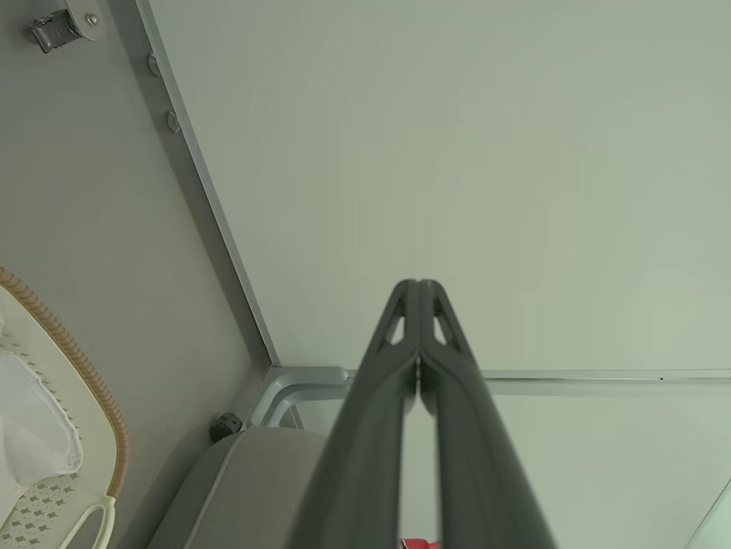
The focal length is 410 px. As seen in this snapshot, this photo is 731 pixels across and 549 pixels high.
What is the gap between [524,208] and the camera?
649 millimetres

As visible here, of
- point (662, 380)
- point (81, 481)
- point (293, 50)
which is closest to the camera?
point (81, 481)

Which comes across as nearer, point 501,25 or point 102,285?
point 501,25

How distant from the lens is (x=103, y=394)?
1.403ft

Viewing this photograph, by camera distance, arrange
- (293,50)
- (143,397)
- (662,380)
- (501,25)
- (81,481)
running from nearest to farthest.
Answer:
(81,481) → (501,25) → (293,50) → (143,397) → (662,380)

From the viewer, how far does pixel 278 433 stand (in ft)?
2.484

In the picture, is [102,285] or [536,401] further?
[536,401]

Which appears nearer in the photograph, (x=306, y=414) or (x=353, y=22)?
(x=353, y=22)

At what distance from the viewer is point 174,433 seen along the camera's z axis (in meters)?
0.744

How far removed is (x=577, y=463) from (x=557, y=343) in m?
0.426

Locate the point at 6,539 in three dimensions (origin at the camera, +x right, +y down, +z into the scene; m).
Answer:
(-0.348, 0.257, 0.402)

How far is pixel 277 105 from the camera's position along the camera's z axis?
631 millimetres

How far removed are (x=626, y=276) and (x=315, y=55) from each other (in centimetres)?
63.8

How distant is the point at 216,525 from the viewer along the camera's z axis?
0.615m

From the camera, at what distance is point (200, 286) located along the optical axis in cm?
82.2

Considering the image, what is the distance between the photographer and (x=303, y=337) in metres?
0.914

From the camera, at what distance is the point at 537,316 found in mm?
772

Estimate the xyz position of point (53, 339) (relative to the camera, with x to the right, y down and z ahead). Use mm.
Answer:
(-289, 60, 395)

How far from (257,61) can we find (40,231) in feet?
1.194

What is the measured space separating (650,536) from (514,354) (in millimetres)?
923

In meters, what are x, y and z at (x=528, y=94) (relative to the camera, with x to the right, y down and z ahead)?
(0.234, -0.258, 0.548)

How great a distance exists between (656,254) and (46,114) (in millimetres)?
930

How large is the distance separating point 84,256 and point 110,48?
0.315 m
